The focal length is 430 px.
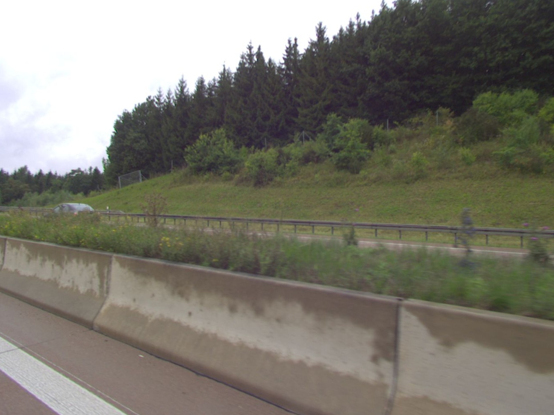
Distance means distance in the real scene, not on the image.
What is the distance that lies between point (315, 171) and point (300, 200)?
18.4ft

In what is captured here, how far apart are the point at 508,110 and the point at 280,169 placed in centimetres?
2008

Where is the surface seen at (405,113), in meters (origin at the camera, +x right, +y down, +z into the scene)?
(14.17, -10.08, 47.17)

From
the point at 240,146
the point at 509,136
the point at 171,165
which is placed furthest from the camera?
the point at 171,165

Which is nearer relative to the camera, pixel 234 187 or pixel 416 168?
pixel 416 168

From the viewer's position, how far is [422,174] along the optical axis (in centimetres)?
3176

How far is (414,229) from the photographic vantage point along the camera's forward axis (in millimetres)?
21140

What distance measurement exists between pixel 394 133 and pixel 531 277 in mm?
38607

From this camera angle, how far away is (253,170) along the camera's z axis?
42.3m

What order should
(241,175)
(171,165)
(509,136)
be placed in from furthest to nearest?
(171,165)
(241,175)
(509,136)

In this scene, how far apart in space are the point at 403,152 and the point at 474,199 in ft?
32.1

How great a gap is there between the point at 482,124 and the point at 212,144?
94.7 ft

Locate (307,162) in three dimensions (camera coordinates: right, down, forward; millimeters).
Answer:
(3069, -4450, 43289)

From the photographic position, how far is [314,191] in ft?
120

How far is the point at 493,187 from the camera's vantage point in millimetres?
27603

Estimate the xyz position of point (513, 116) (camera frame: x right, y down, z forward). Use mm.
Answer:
(18413, -6947, 33688)

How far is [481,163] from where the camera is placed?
31.5 metres

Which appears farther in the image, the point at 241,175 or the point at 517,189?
the point at 241,175

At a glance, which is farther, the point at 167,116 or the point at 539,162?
the point at 167,116

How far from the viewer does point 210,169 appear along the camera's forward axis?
50.2 metres

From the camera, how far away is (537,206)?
24.1 m

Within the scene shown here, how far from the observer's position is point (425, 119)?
45.7m

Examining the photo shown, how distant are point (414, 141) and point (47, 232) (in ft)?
123
